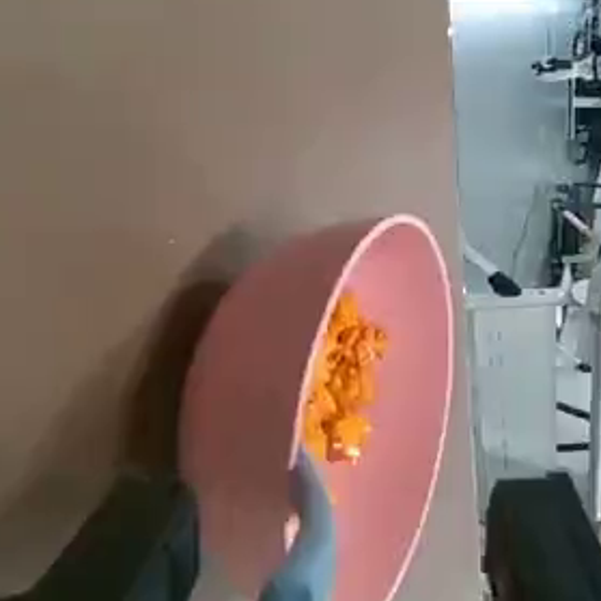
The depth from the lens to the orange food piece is 0.309 m.
